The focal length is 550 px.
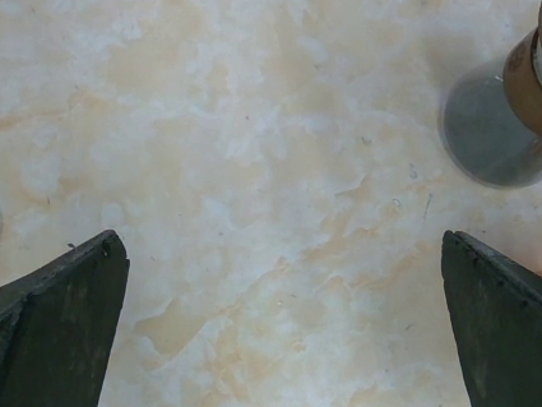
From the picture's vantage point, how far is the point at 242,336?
343 millimetres

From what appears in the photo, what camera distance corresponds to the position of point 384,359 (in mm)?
348

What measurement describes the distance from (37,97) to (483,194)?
309 mm

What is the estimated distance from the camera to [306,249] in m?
0.358

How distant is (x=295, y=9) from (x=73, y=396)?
1.112 feet

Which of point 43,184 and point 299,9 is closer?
point 43,184

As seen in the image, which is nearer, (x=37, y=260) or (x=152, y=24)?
(x=37, y=260)

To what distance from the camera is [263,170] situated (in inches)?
14.43

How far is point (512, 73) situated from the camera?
0.998 ft

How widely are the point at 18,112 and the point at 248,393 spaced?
231 mm

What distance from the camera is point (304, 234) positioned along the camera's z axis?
0.360 m

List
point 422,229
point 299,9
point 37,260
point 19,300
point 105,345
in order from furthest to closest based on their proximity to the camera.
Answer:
1. point 299,9
2. point 422,229
3. point 37,260
4. point 105,345
5. point 19,300

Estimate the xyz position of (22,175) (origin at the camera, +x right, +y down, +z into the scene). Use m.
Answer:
(-0.157, -0.018, 0.351)

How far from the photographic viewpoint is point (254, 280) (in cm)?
35.1

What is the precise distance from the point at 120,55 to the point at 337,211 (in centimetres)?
18.2

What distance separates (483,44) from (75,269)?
376 mm

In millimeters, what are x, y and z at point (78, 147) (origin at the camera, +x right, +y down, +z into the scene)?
(-125, -37, 358)

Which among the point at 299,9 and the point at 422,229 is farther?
the point at 299,9

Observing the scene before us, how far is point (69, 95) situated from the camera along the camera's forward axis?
1.199 feet

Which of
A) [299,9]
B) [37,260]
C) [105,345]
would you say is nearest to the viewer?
[105,345]

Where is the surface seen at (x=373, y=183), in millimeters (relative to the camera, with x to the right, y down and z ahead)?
(69, -14, 372)

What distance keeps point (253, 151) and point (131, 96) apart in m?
0.089

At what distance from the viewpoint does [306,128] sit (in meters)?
0.376
